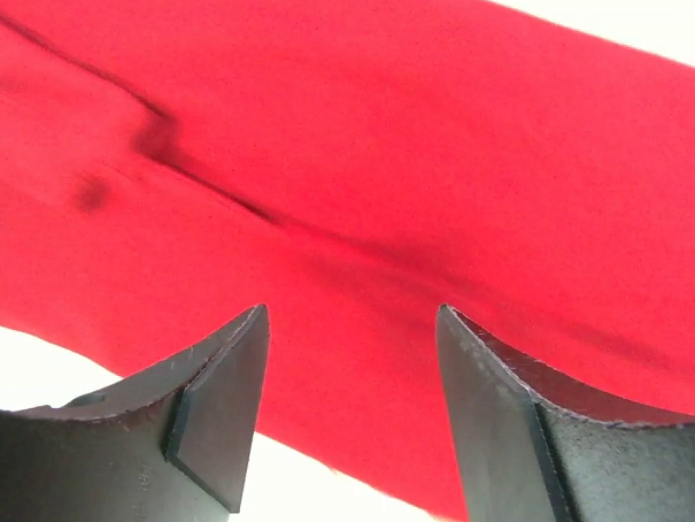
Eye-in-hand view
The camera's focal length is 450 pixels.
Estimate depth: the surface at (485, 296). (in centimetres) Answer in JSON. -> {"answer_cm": 20.1}
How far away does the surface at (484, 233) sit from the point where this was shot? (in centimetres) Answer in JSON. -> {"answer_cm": 19.6}
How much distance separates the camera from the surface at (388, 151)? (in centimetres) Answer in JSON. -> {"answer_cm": 19.8}
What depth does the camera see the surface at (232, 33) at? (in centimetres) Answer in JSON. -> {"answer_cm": 20.2}
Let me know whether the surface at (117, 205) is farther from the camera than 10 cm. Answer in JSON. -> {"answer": true}
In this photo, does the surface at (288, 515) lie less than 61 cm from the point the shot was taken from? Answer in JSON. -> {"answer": true}
